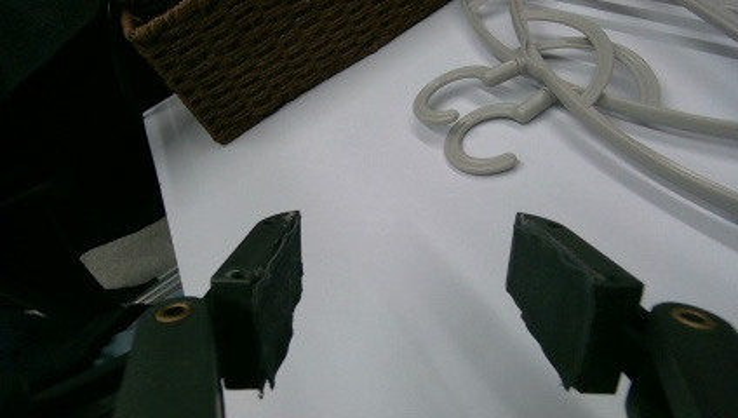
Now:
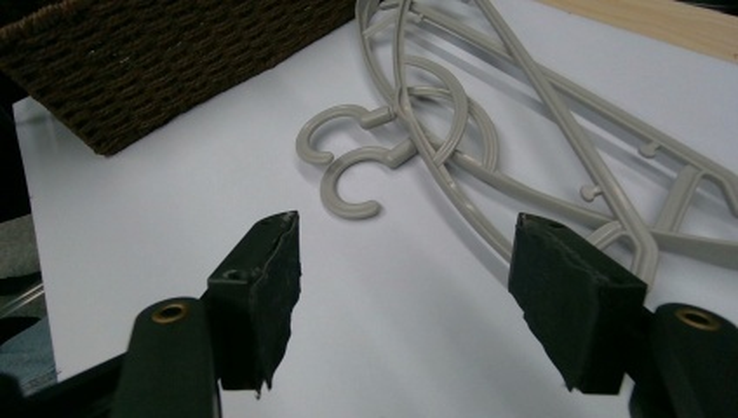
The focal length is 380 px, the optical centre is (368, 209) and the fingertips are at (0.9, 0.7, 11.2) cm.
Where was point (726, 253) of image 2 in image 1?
out of view
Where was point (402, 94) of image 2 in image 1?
[530, 47]
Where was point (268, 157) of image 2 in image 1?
[382, 128]
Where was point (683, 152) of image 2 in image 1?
out of view
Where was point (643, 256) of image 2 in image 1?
out of view
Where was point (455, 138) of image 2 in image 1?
[601, 81]
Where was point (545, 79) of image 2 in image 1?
[720, 6]
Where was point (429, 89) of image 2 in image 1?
[557, 42]
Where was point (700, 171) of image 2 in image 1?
out of view
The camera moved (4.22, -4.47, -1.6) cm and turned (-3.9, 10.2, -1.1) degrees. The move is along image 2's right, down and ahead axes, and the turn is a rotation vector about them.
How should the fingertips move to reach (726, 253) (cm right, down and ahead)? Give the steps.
In image 1: out of view, so can't triangulate
Depth ≈ 19.0 cm
Right of the camera ≈ 18.1 cm
Down from the camera ≈ 2.2 cm
Offset = (right, down, depth) - fingertips = (18.1, 2.2, 19.0) - (0.9, 0.7, 11.2) = (17.2, 1.5, 7.8) cm
Between the fingers? no
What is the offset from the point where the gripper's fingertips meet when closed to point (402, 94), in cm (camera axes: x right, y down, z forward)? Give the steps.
In image 1: (530, 47)
Lens distortion: small
With the camera's turn undone = (530, 47) rotated by (3.9, -10.2, 1.1) degrees = (462, 28)
Disparity in y = 28 - 94 = -66 px
Pixels from centre = 28 - 209 = -181 px
Depth = (focal length · move down - pixels from centre · move ahead) / disparity = (380 · (-4.47) - (-181) · (-1.6)) / (-66) = (-1698.6 - 289.6) / (-66) = -1988.2 / (-66) = 30.1 cm
Right of the camera = (x - centre x) · depth / focal length = (402 - 368) · 30.1 / 380 = 2.7 cm
Down from the camera = (y - centre y) · depth / focal length = (94 - 209) · 30.1 / 380 = -9.1 cm
Offset = (right, down, depth) - fingertips = (2.7, -9.1, 30.1) - (0.9, 0.7, 11.2) = (1.8, -9.8, 18.9) cm
Between the fingers? no
